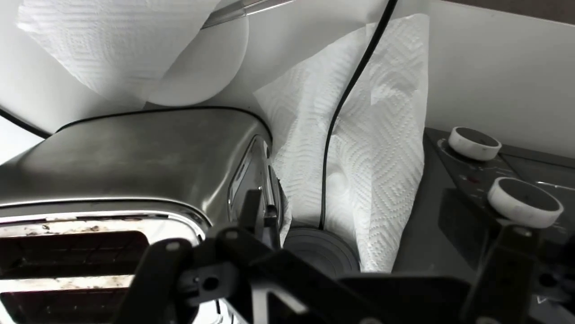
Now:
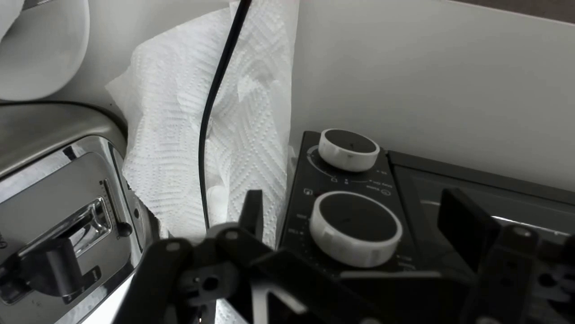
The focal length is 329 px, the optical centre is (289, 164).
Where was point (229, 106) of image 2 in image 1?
[356, 107]
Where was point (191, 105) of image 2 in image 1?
[322, 107]
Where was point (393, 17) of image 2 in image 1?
[498, 33]
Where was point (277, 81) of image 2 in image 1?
[418, 90]
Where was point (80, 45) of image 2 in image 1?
[236, 59]
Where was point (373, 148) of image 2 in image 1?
[496, 143]
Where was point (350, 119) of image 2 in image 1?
[451, 116]
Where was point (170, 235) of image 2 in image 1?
[291, 215]
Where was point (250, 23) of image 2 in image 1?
[385, 41]
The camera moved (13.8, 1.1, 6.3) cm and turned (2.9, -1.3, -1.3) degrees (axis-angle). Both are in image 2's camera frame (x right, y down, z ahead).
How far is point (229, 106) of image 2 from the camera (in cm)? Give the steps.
In image 1: (356, 107)
Lens distortion: small
With the camera's turn undone = (356, 107) rotated by (-2.9, 1.3, 1.3) degrees = (364, 125)
Parallax in x = 364 − 229 = 135 px
Pixels from centre = 364 − 289 = 75 px
Depth = (focal length × move right − pixels from centre × move ahead) ÷ parallax = (329 × 13.8 − 75 × 6.3) ÷ 135 = (4540.2 − 472.5) ÷ 135 = 4067.7 ÷ 135 = 30.1 cm
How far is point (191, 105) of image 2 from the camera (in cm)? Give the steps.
In image 1: (322, 107)
Lens distortion: small
With the camera's turn undone = (322, 107) rotated by (-2.9, 1.3, 1.3) degrees = (330, 125)
Parallax in x = 330 − 191 = 139 px
Pixels from centre = 330 − 289 = 41 px
Depth = (focal length × move right − pixels from centre × move ahead) ÷ parallax = (329 × 13.8 − 41 × 6.3) ÷ 139 = (4540.2 − 258.3) ÷ 139 = 4281.9 ÷ 139 = 30.8 cm
